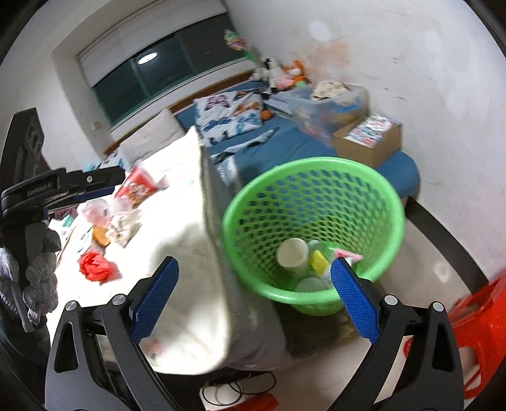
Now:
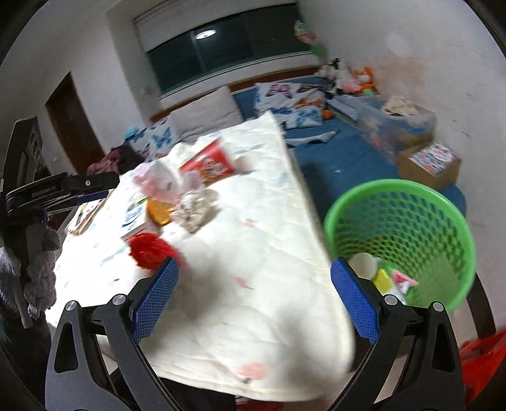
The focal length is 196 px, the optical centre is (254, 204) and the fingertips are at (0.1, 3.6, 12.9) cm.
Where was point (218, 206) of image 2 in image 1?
[141, 222]
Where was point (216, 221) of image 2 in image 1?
[139, 234]
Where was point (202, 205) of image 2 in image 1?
[126, 222]
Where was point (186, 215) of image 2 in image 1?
[116, 233]
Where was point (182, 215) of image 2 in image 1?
[113, 233]
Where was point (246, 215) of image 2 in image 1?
[159, 224]
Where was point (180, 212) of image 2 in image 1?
[111, 231]
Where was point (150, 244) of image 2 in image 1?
[91, 260]
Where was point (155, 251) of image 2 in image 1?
[96, 265]
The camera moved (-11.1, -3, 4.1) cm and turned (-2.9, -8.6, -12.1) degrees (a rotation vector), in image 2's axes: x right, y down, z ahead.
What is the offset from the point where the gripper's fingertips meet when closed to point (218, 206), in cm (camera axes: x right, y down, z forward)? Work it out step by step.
In image 1: (141, 222)
Lens distortion: too large to triangulate
Estimated depth ≈ 34.2 cm
Right of the camera ≈ -6.5 cm
Down from the camera ≈ 0.5 cm
From the fingertips = (right, down, depth) − fingertips = (-6.5, 0.5, 34.2) − (0.1, 3.6, 12.9) = (-6.6, -3.1, 21.3) cm
Would the fingertips close on that exact spot? no
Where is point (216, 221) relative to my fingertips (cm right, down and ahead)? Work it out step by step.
In image 1: (139, 234)
Lens distortion: too large to triangulate
Estimated depth ≈ 31.3 cm
Right of the camera ≈ -6.3 cm
Down from the camera ≈ 2.9 cm
From the fingertips = (right, down, depth) − fingertips = (-6.3, 2.9, 31.3) − (0.1, 3.6, 12.9) = (-6.4, -0.7, 18.4) cm
Would the fingertips close on that exact spot? no
